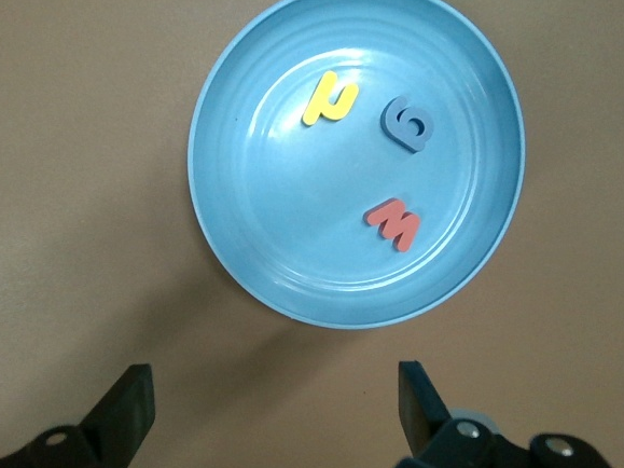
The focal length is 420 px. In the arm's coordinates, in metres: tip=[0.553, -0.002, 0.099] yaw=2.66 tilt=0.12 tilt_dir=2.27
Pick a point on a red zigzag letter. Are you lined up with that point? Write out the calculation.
Red zigzag letter: at (399, 224)
Going straight down, the gripper lands at: (268, 297)
Offset right in the picture ≈ 0.083 m
Offset up in the picture ≈ 0.037 m
Picture right, in the arm's axes = (cos(yaw), sin(yaw)) = (cos(2.66), sin(2.66)) = (-0.886, 0.463)
Picture up, in the arm's axes = (-sin(yaw), cos(yaw)) = (-0.463, -0.886)
Move = offset right × picture right + offset up × picture up = 0.083 × (-0.886, 0.463) + 0.037 × (-0.463, -0.886) = (-0.091, 0.006) m
Target = tip + move = (0.553, -0.002) + (-0.091, 0.006) = (0.462, 0.004) m
Length of the move = √((-0.091)² + 0.006²) = 0.091 m
Lined up (within 0.02 m)? 0.091 ≥ 0.02, so no
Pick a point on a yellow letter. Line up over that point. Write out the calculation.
Yellow letter: at (319, 106)
Going straight down, the gripper lands at: (268, 297)
Offset right in the picture ≈ 0.032 m
Offset up in the picture ≈ 0.109 m
Picture right, in the arm's axes = (cos(yaw), sin(yaw)) = (cos(2.66), sin(2.66)) = (-0.886, 0.463)
Picture up, in the arm's axes = (-sin(yaw), cos(yaw)) = (-0.463, -0.886)
Move = offset right × picture right + offset up × picture up = 0.032 × (-0.886, 0.463) + 0.109 × (-0.463, -0.886) = (-0.079, -0.082) m
Target = tip + move = (0.553, -0.002) + (-0.079, -0.082) = (0.474, -0.084) m
Length of the move = √((-0.079)² + (-0.082)²) = 0.114 m
Lined up to begin with (within 0.02 m)? 0.114 ≥ 0.02, so no
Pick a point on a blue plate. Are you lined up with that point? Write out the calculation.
Blue plate: at (286, 190)
Going straight down, the gripper lands at: (268, 297)
Offset right in the picture ≈ 0.013 m
Offset up in the picture ≈ 0.060 m
Picture right, in the arm's axes = (cos(yaw), sin(yaw)) = (cos(2.66), sin(2.66)) = (-0.886, 0.463)
Picture up, in the arm's axes = (-sin(yaw), cos(yaw)) = (-0.463, -0.886)
Move = offset right × picture right + offset up × picture up = 0.013 × (-0.886, 0.463) + 0.060 × (-0.463, -0.886) = (-0.039, -0.047) m
Target = tip + move = (0.553, -0.002) + (-0.039, -0.047) = (0.514, -0.049) m
Length of the move = √((-0.039)² + (-0.047)²) = 0.061 m
Lined up (within 0.02 m)? 0.061 ≥ 0.02, so no
